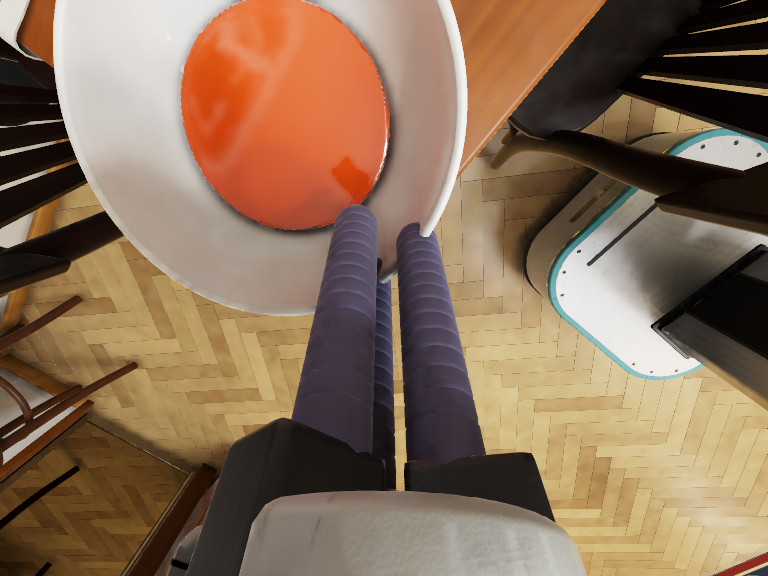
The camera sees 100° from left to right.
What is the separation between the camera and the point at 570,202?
833 mm

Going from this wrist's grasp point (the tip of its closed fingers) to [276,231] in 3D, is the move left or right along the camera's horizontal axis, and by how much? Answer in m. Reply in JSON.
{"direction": "left", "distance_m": 0.058}

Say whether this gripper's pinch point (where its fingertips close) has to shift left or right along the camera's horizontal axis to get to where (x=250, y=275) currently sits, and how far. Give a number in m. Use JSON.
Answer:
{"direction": "left", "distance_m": 0.064}

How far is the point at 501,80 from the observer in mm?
177

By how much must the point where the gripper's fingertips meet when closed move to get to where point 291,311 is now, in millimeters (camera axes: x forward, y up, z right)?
(-2, -32, -39)

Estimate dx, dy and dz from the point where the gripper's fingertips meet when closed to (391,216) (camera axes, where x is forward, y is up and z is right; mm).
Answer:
(14, 13, 5)

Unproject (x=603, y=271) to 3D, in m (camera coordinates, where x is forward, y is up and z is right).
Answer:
(0.732, 0.038, 0.500)

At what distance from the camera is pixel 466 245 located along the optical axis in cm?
99.2

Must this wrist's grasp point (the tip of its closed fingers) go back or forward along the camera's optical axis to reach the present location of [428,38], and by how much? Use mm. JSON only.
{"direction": "back", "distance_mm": 26}

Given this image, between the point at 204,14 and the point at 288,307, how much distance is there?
129 mm

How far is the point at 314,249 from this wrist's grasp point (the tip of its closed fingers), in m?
0.05

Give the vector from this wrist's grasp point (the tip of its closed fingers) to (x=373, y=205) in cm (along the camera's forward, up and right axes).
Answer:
(2.6, 2.1, -0.4)

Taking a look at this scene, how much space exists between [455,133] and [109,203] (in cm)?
14.0

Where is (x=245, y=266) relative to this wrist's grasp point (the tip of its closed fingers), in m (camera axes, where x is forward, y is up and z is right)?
(0.021, -0.011, -0.068)

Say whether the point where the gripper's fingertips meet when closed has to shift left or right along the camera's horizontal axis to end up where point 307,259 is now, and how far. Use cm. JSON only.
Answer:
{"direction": "left", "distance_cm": 3.9}

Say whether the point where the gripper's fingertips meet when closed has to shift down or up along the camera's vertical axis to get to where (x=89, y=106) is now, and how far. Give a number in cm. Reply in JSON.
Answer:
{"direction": "up", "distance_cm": 5.0}

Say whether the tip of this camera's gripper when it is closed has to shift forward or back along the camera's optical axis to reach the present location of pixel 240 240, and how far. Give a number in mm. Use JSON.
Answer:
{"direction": "forward", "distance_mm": 28}

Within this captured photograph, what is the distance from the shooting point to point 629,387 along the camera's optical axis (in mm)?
1150

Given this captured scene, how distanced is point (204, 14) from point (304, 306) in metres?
0.13

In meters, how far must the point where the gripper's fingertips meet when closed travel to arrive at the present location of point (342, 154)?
0.05
